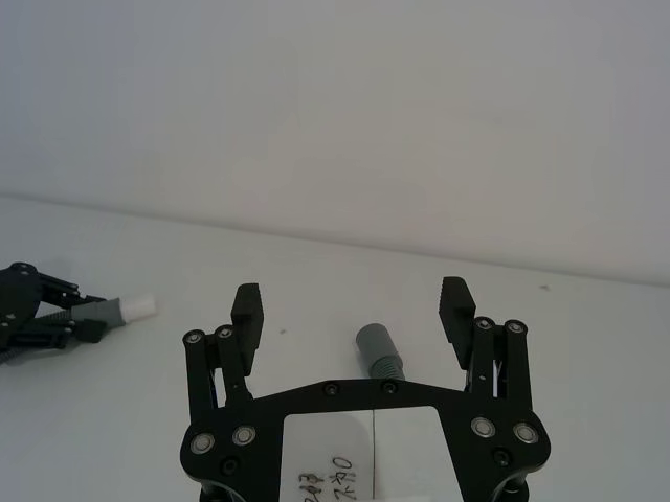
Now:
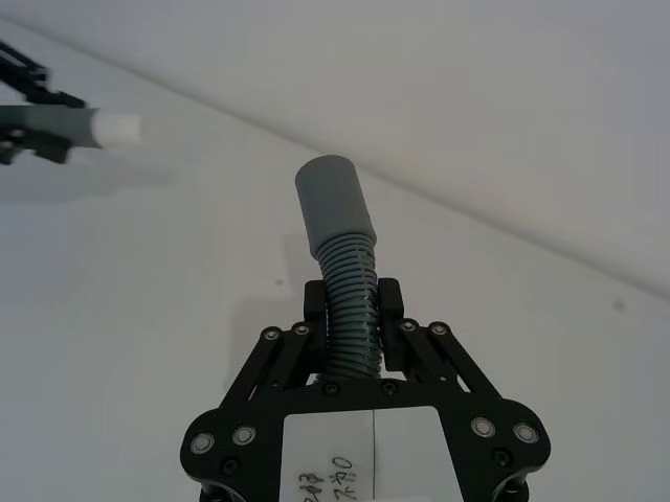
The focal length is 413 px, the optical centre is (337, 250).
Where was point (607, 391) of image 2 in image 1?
[544, 350]
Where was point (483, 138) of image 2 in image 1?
[401, 197]
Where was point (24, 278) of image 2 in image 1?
[63, 379]
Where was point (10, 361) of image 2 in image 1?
[72, 442]
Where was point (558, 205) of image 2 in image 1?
[468, 232]
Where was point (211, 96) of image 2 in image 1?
[181, 214]
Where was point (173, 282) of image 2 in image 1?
hidden
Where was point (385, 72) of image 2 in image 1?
[319, 166]
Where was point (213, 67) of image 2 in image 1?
[180, 191]
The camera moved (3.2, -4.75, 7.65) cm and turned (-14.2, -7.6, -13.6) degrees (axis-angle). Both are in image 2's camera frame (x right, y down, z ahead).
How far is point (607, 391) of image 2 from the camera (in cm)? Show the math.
In image 1: (544, 350)
Lens distortion: small
Corrected for the turn = (544, 350) rotated by (14.2, 7.6, 13.6) degrees = (587, 303)
Parallax in y = 303 − 391 = -88 px
Pixels from centre = 303 − 250 = 53 px
Depth = (focal length × move down − pixels from centre × move ahead) ÷ parallax = (413 × (-4.75) − 53 × 7.65) ÷ (-88) = (-1961.75 − 405.45) ÷ (-88) = -2367.2 ÷ (-88) = 26.9 cm
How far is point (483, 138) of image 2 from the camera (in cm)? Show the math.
In image 1: (401, 197)
Lens distortion: small
Corrected for the turn = (401, 197) rotated by (14.2, 7.6, 13.6) degrees = (489, 110)
Parallax in y = 110 − 138 = -28 px
Pixels from centre = 110 − 250 = -140 px
Depth = (focal length × move down − pixels from centre × move ahead) ÷ parallax = (413 × (-4.75) − (-140) × 7.65) ÷ (-28) = (-1961.75 − (-1071)) ÷ (-28) = -890.75 ÷ (-28) = 31.8 cm
